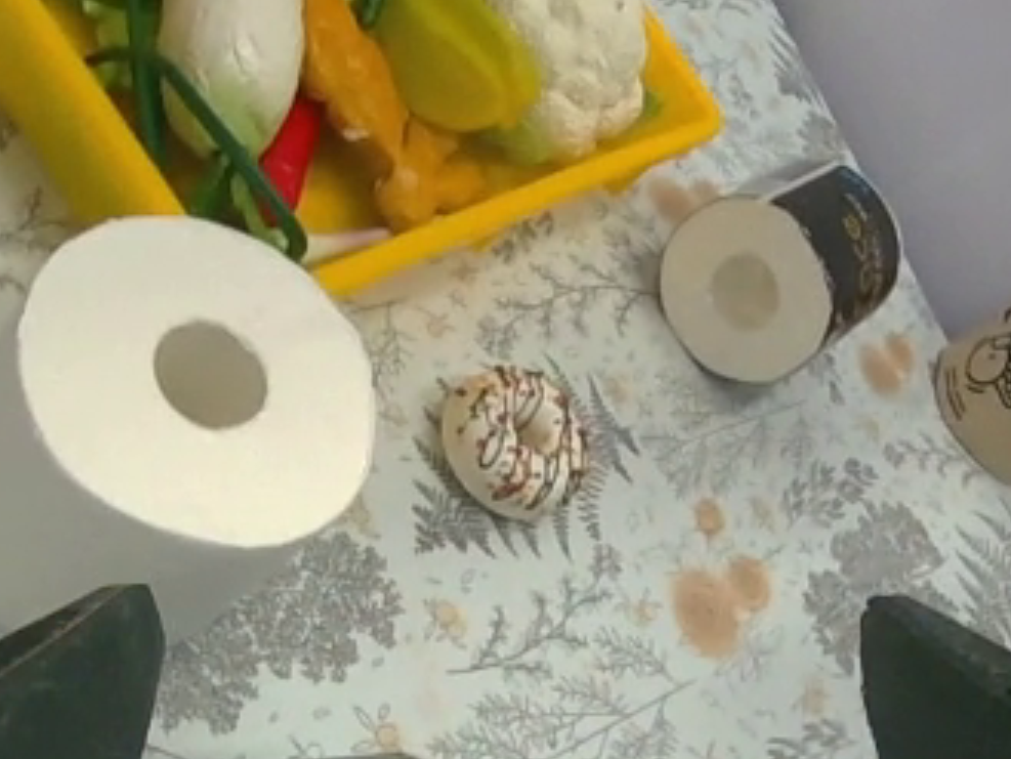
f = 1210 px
(1) With y measured upward from the image's bottom edge, which of the plain white paper towel roll at column 161, row 428 or the carried roll at column 775, row 268 comes first when sorting by y ascending?
Solution: the plain white paper towel roll
(2) Along the camera's left-right direction, which way would the plain white paper towel roll at column 161, row 428 have to move to get farther from the carried roll at column 775, row 268: right or left?
Solution: left
(3) From the camera's perspective, is 'to the right of the carried roll at column 775, row 268' a wrong description of where the plain white paper towel roll at column 161, row 428 is?
Solution: yes
